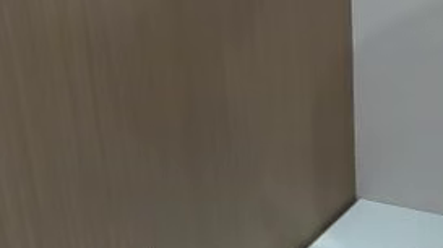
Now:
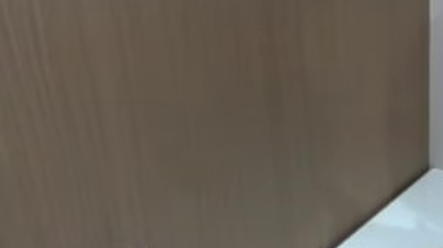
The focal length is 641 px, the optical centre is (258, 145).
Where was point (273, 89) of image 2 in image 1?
[192, 121]
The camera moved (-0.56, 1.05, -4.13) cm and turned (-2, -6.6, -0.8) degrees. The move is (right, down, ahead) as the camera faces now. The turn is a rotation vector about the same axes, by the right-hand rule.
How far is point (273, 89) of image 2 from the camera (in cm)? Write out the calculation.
In image 1: (192, 121)
Lens distortion: small
Without the rotation = (192, 121) rotated by (2, 6.6, 0.8) degrees = (267, 98)
Disparity in y = 98 - 89 = 9 px, too small to triangulate
Estimated depth ≈ 52.6 cm
